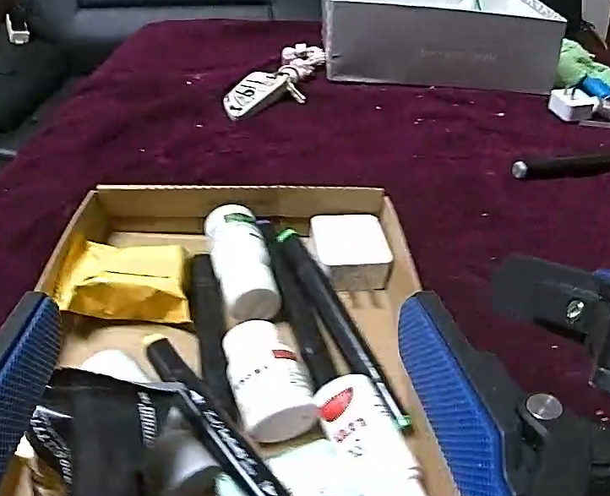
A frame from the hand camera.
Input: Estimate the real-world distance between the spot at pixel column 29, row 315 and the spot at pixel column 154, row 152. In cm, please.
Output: Just about 36.1 centimetres.
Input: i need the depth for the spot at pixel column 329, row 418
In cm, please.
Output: I'd estimate 23.1 centimetres.
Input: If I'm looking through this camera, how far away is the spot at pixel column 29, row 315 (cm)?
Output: Close to 9.6 centimetres.
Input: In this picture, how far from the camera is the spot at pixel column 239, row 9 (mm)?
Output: It's roughly 1388 millimetres from the lens.
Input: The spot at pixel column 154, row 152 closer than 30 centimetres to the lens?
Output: no
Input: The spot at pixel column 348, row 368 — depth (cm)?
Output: Somewhere near 27.5 centimetres.
